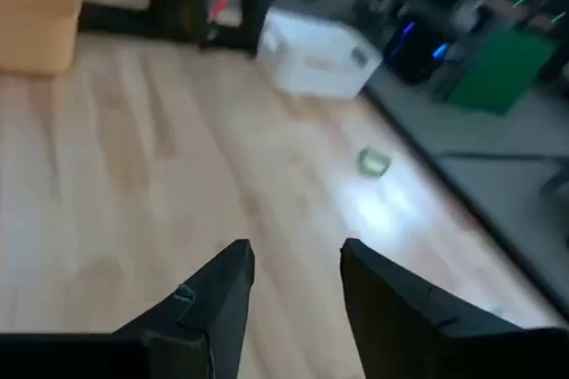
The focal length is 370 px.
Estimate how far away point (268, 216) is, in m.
0.413
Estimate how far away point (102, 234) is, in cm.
32.9
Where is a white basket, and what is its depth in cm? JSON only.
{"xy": [300, 53], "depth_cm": 57.1}
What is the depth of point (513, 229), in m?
2.165
